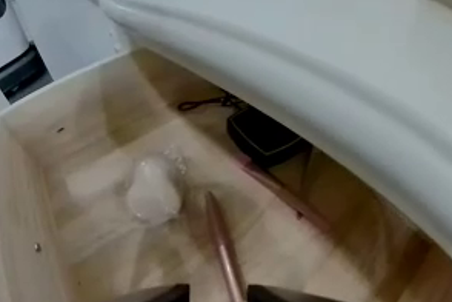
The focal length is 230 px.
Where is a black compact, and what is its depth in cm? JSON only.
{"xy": [263, 136], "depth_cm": 21.7}
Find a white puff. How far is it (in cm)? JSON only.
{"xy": [151, 185], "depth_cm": 18.3}
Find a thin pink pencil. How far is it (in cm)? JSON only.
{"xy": [288, 199], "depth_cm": 19.6}
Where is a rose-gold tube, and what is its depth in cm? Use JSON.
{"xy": [223, 251], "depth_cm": 16.8}
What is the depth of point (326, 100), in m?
0.063
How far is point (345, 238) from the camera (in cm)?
17.2
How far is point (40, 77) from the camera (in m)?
1.648
